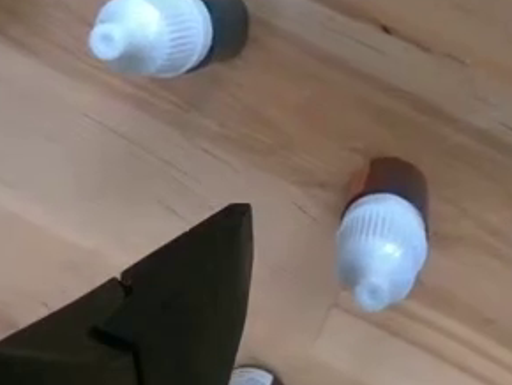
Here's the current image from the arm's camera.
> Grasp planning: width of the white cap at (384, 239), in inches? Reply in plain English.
The estimated width of the white cap at (384, 239) is 0.6 inches.
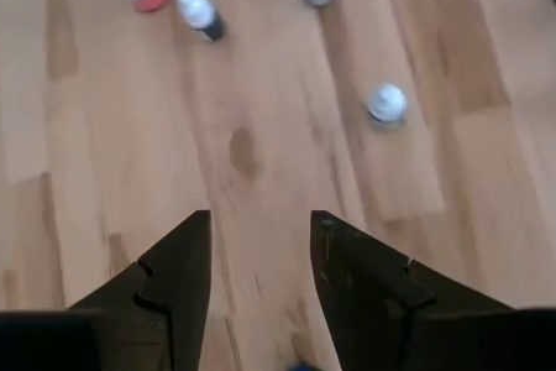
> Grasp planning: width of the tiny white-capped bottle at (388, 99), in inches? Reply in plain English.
The estimated width of the tiny white-capped bottle at (388, 99) is 0.7 inches.
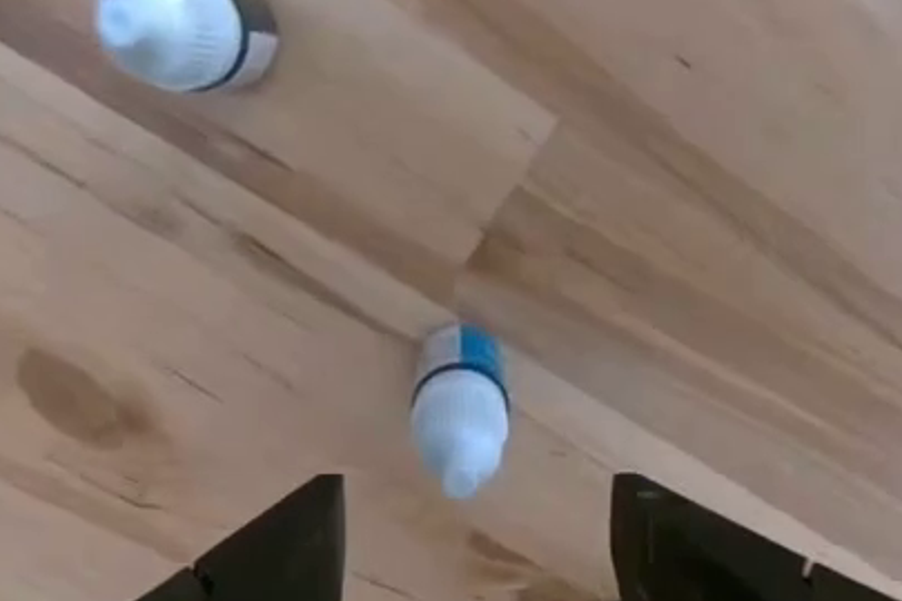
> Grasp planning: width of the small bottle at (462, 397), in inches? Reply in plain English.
The estimated width of the small bottle at (462, 397) is 0.7 inches.
